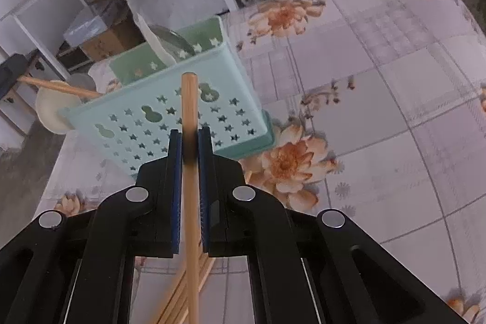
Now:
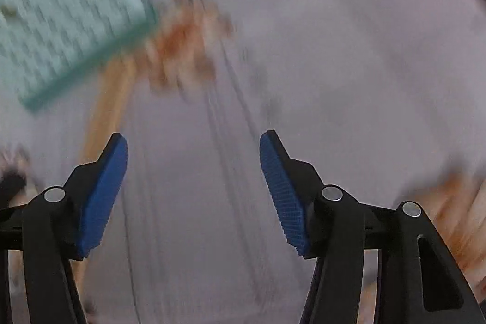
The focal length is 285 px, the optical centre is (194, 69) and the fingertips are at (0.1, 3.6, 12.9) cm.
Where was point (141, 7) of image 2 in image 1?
[265, 131]
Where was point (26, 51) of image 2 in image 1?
[155, 143]
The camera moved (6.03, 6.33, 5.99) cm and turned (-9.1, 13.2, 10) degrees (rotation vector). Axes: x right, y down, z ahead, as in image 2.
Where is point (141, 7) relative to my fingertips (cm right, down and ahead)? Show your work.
In image 1: (265, 131)
Lens distortion: small
With the camera's turn undone = (265, 131) rotated by (9.1, -13.2, -10) degrees = (203, 77)
Parallax in y = 77 - 7 = 70 px
Pixels from centre = 77 - 69 = 8 px
Depth = (focal length * move down - pixels from centre * move ahead) / parallax = (285 * 6.33 - 8 * 5.99) / 70 = (1804.05 - 47.92) / 70 = 1756.13 / 70 = 25.1 cm
Right of the camera ~ -4.8 cm
Down from the camera ~ -5.6 cm
From the fingertips = (right, down, depth) - fingertips = (-4.8, -5.6, 25.1) - (0.1, 3.6, 12.9) = (-4.9, -9.2, 12.2) cm
Would closing now pinch that exact spot? no
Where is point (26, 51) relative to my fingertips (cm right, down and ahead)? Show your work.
In image 1: (155, 143)
Lens distortion: too large to triangulate
Estimated depth ~ 24.0 cm
Right of the camera ~ -16.2 cm
Down from the camera ~ -1.7 cm
From the fingertips = (right, down, depth) - fingertips = (-16.2, -1.7, 24.0) - (0.1, 3.6, 12.9) = (-16.3, -5.3, 11.1) cm
Would closing now pinch that exact spot? no
